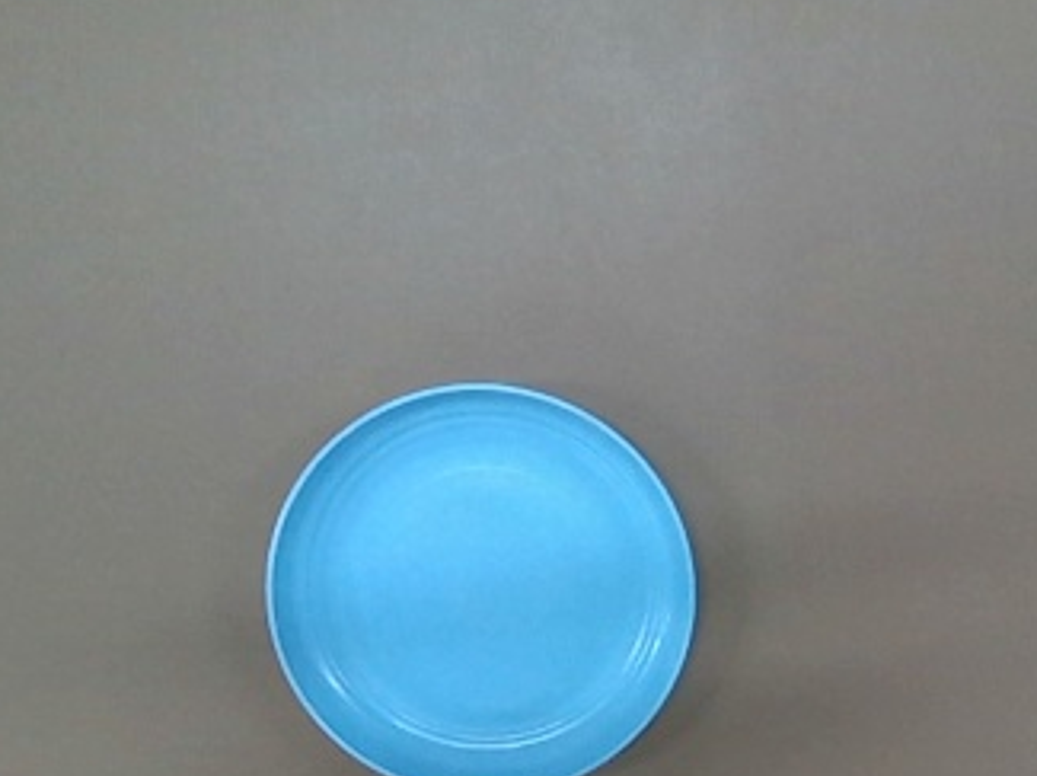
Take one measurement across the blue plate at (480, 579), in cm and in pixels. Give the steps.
Real size ≈ 19.9 cm
Opposite edges: (269, 590), (693, 590)
Size in the image = 693 − 269 = 424 px
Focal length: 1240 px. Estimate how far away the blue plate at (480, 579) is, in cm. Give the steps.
Distance from the camera = focal length × real size / size in the image = 1240 × 19.9 / 424 = 58.2 cm
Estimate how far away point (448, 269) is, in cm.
56.6
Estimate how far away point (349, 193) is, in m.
0.555
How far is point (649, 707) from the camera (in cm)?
59.7
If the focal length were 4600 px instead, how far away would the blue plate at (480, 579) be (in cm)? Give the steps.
Distance from the camera = focal length × real size / size in the image = 4600 × 19.9 / 424 = 215.9 cm
